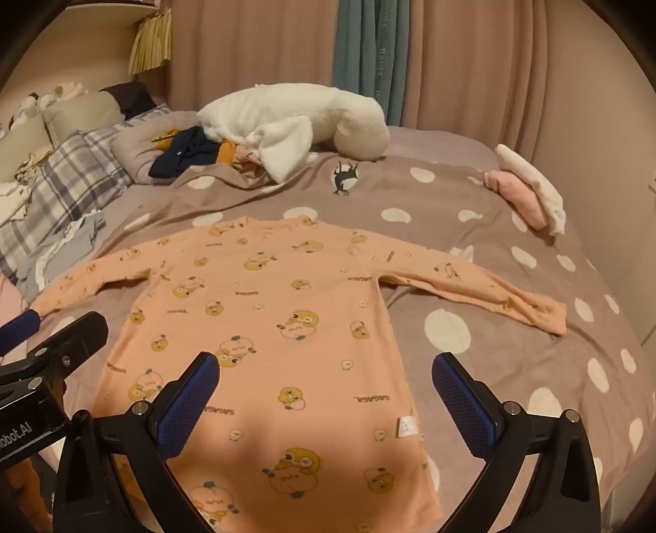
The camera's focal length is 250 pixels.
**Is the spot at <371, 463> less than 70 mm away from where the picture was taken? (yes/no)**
No

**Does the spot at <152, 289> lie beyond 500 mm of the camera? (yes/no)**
No

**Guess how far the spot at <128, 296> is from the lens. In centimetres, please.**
The camera is 28.6 cm from the spot at <128, 296>.

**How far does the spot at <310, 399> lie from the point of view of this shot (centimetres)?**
Estimated at 21.0 cm.

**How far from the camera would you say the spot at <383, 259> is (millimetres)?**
Somewhere near 374 mm.

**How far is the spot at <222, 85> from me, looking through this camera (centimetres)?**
Somewhere near 97.1 cm.

